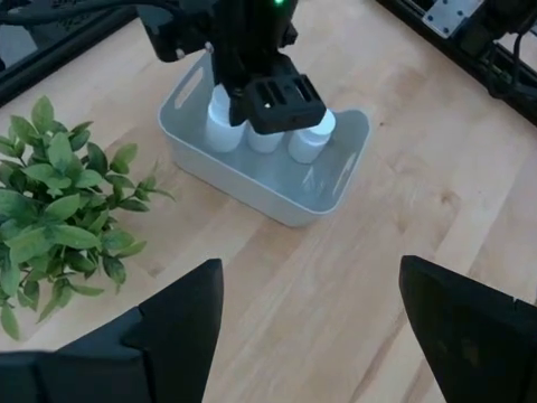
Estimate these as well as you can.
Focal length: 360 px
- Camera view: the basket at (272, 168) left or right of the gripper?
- I'd say left.
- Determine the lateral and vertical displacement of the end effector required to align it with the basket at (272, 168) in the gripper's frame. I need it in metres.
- You'd move 0.015 m left and 0.052 m down.
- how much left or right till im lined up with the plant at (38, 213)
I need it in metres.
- Close to 0.167 m left.
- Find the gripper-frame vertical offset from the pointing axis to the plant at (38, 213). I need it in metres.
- Move 0.030 m down.
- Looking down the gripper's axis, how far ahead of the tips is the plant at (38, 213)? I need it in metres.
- The plant at (38, 213): 0.123 m.
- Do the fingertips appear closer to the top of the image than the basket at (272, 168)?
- No.
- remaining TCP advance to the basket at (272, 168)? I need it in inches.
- Around 12.9 in to go.
